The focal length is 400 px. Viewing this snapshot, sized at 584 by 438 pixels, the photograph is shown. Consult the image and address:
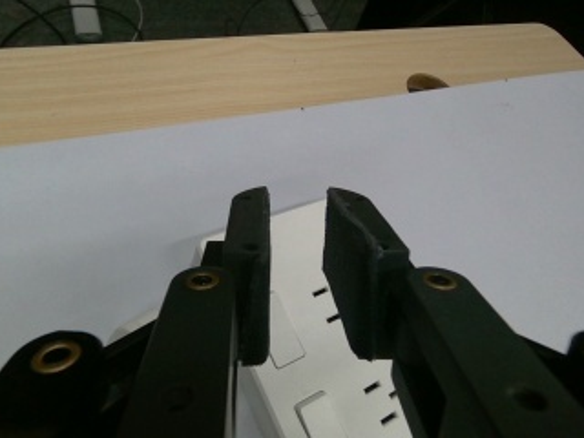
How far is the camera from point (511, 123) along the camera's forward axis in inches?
12.69

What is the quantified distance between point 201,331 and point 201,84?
0.819 ft

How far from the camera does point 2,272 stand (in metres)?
0.163

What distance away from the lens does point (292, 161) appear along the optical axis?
0.240m

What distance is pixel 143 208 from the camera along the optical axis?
0.647 ft

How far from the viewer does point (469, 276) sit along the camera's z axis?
0.235 metres

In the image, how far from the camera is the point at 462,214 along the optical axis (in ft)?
0.846

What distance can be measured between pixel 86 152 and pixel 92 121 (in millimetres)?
45

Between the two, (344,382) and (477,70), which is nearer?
(344,382)

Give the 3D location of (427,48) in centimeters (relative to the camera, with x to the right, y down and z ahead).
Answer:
(12.8, -16.1, 38.0)

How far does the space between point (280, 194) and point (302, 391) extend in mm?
110

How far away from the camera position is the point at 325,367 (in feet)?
0.514

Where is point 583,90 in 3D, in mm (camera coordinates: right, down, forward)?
(270, -120, 382)

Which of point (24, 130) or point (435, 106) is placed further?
point (435, 106)

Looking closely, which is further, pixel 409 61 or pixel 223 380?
pixel 409 61

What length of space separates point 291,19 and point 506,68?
1.213m

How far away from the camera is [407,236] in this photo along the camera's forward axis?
0.773 ft
